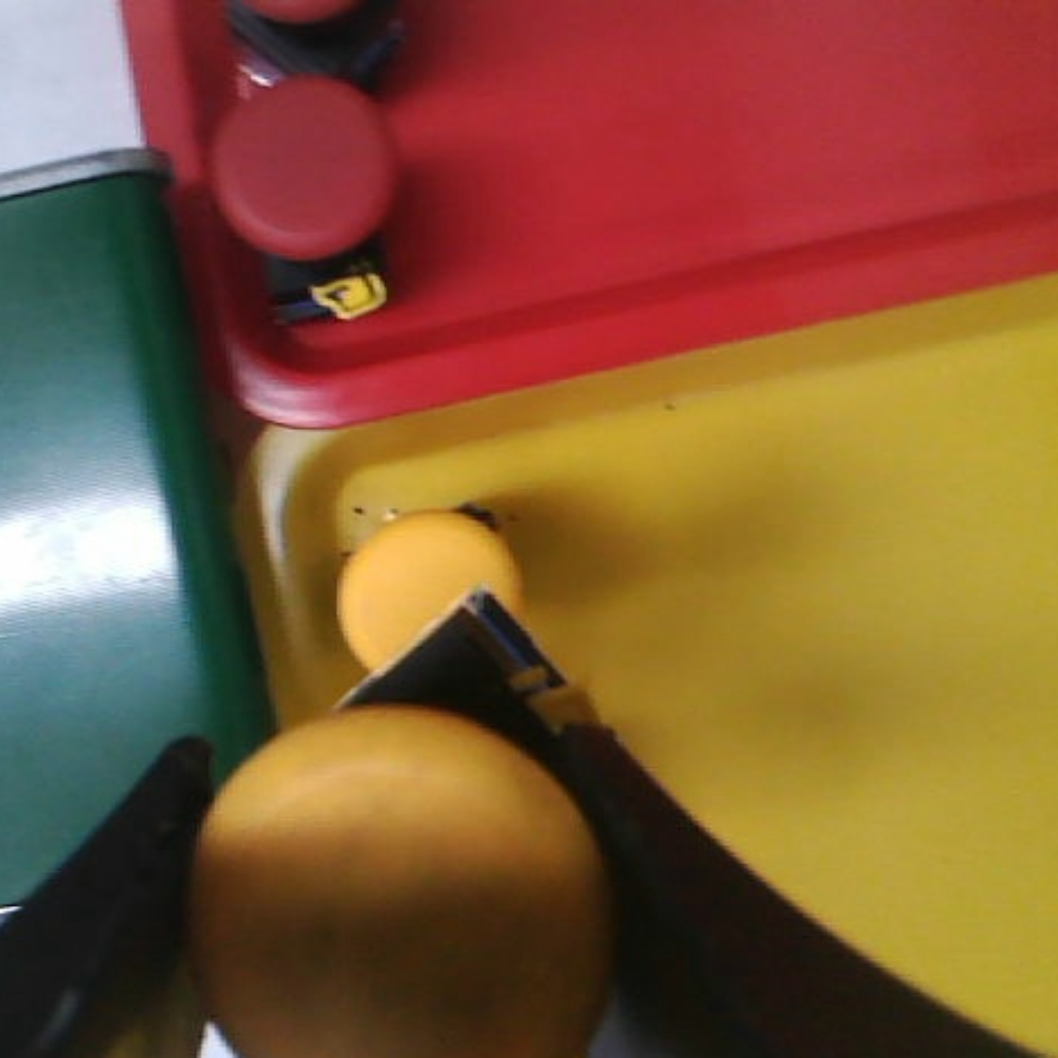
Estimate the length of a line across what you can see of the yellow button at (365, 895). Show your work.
Real span ≈ 3.3 cm
Edge pixels: (195, 895), (609, 895)
Span in the image = 609 − 195 = 414 px
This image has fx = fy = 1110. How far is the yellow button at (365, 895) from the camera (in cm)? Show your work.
Depth = focal length × real span ÷ span in the image = 1110 × 3.3 ÷ 414 = 8.8 cm
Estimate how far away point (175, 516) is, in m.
0.24
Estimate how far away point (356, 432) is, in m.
0.28
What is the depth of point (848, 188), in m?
0.30
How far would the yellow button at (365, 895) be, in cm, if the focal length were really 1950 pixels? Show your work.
Depth = focal length × real span ÷ span in the image = 1950 × 3.3 ÷ 414 = 15.5 cm
